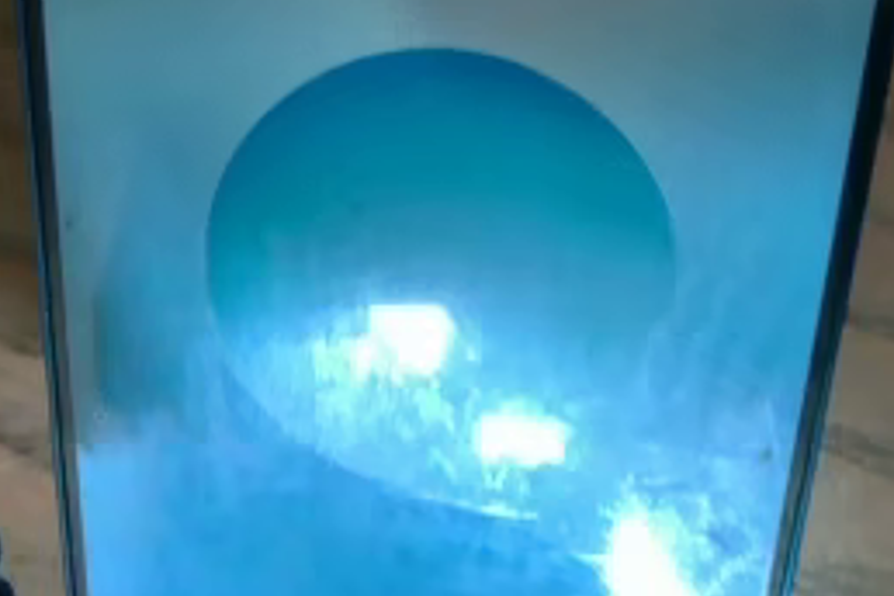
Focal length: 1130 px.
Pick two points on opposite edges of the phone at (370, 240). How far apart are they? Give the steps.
Actual span ≈ 7.5 cm
Opposite edges: (43, 240), (854, 240)
Span in pixels = 854 − 43 = 811 px
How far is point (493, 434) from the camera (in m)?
0.11
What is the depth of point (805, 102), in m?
0.10
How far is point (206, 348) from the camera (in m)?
0.11
